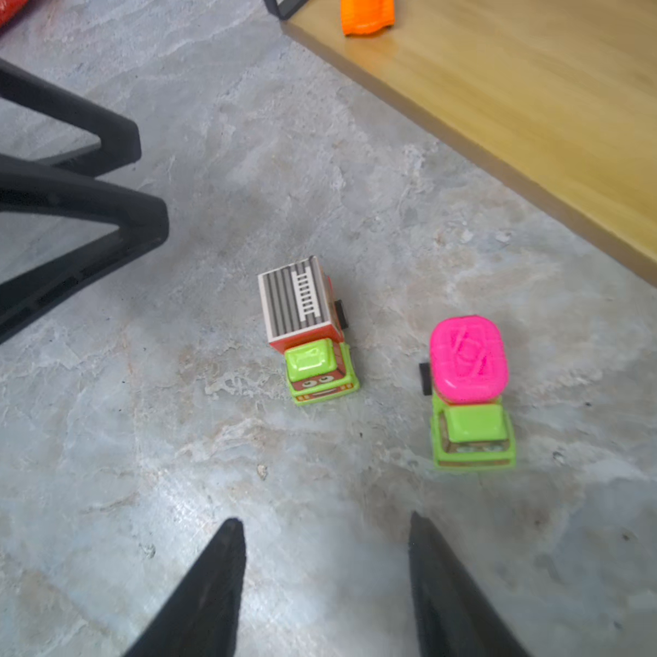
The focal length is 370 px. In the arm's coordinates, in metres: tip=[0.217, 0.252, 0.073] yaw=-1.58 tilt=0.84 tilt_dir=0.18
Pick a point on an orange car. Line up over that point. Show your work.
Orange car: at (370, 21)
Going straight down, the gripper lands at: (353, 513)
Offset right in the image ≈ 0.022 m
Offset up in the image ≈ 0.232 m
Image right, in the arm's axes = (cos(yaw), sin(yaw)) = (cos(-1.58), sin(-1.58)) = (-0.009, -1.000)
Image up, in the arm's axes = (-sin(yaw), cos(yaw)) = (1.000, -0.009)
Move = offset right · image right + offset up · image up = 0.022 · (-0.009, -1.000) + 0.232 · (1.000, -0.009) = (0.232, -0.024) m
New position = tip + move = (0.217, 0.252) + (0.232, -0.024) = (0.449, 0.228) m
Length of the move = √(0.232² + (-0.024)²) = 0.233 m
Lined up to begin with (within 0.02 m)? 0.233 ≥ 0.02, so no
